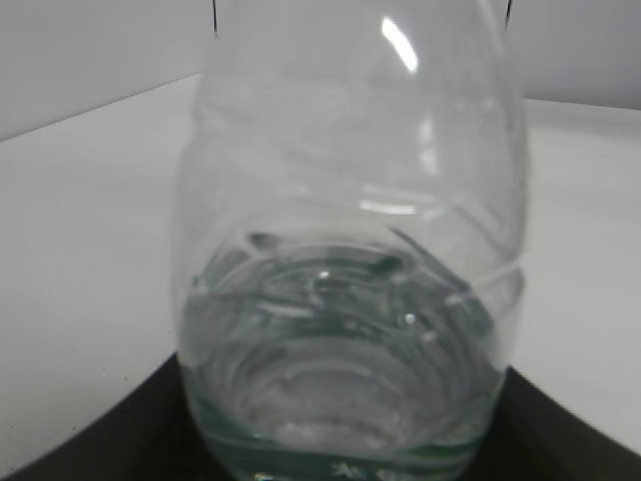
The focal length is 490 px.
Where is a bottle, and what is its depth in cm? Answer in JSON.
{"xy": [353, 195], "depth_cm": 32.0}
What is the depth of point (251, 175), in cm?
33.7
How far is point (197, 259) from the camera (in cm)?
25.6
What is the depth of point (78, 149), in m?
0.399
